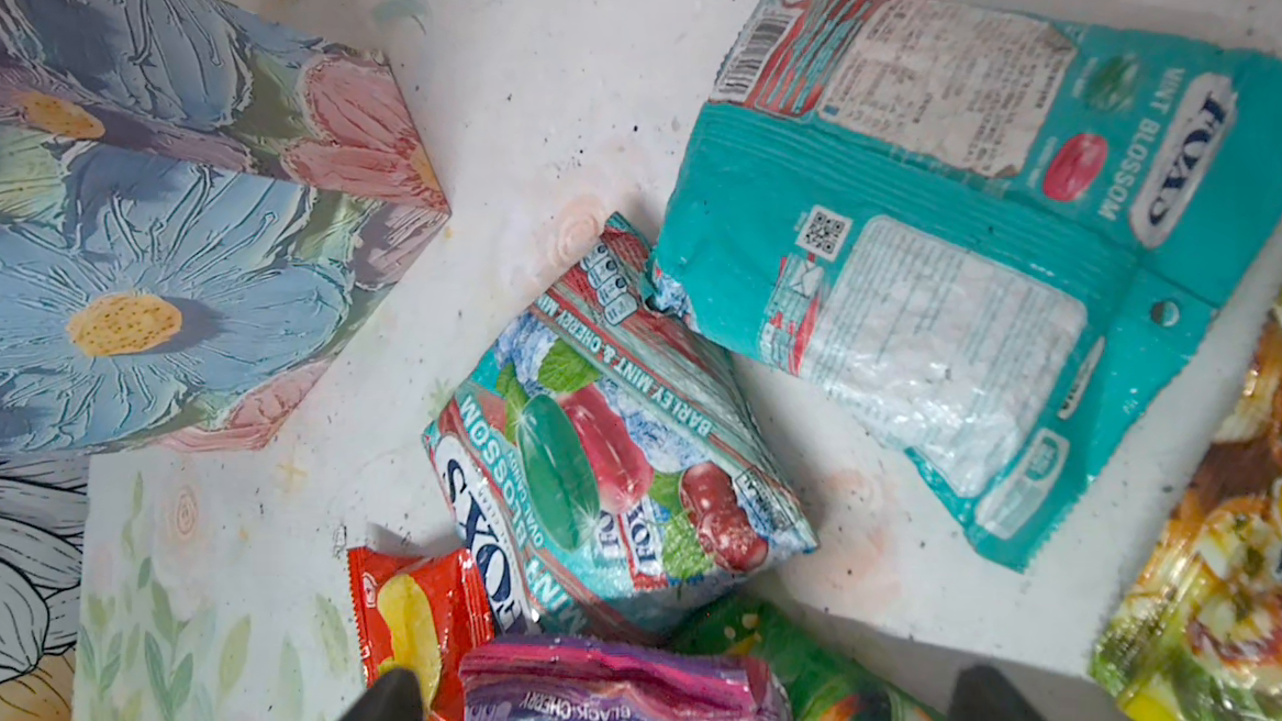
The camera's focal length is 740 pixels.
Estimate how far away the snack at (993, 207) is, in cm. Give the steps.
Actual span ≈ 14.9 cm
Edges: (737, 42), (1199, 340)
Span in pixels = √((1199 - 737)² + (340 - 42)²) = 550 px
Depth = focal length · actual span / span in pixels = 740 · 14.9 / 550 = 20.0 cm
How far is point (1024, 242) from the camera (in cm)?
18.0
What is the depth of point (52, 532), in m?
0.59
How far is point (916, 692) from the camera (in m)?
0.22
